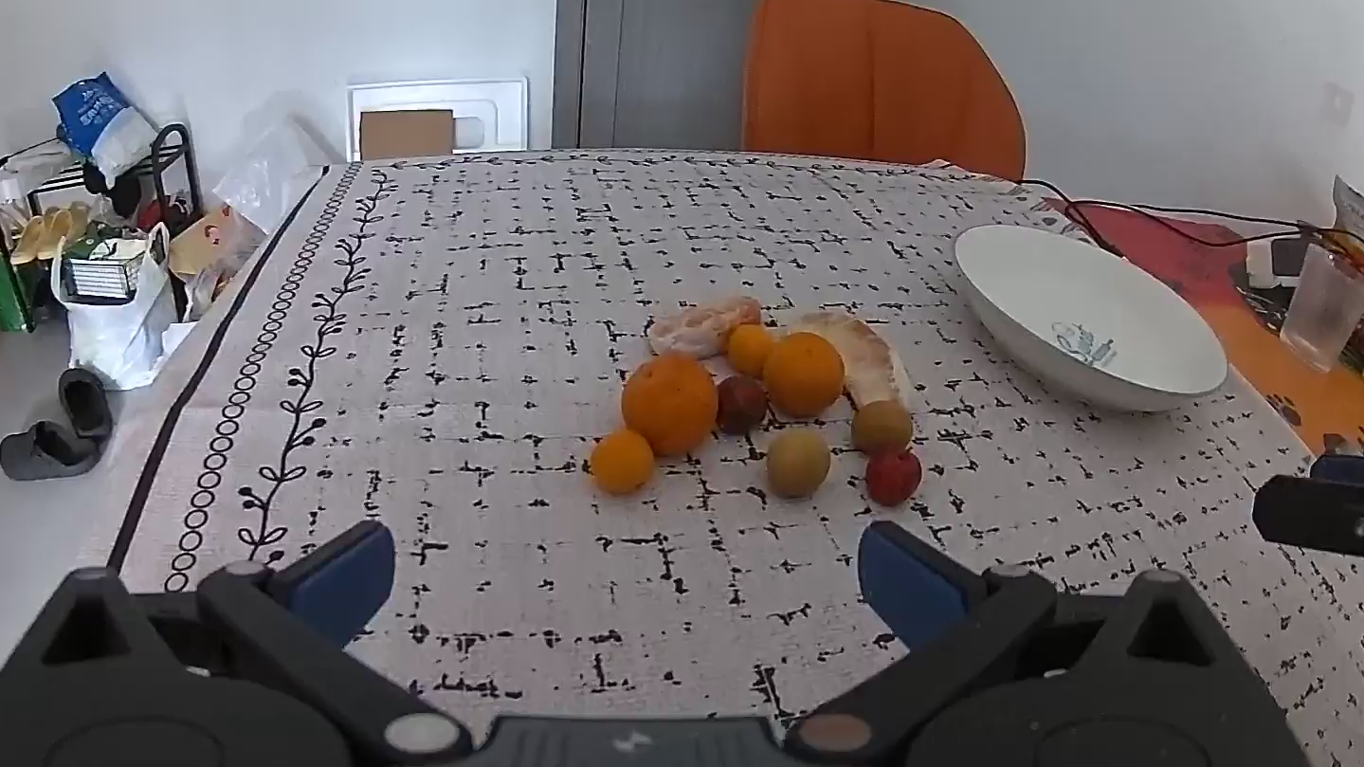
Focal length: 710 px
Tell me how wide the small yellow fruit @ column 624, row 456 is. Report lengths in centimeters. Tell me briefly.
2.5 centimeters
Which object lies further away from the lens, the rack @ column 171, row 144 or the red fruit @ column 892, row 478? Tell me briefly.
It would be the rack.
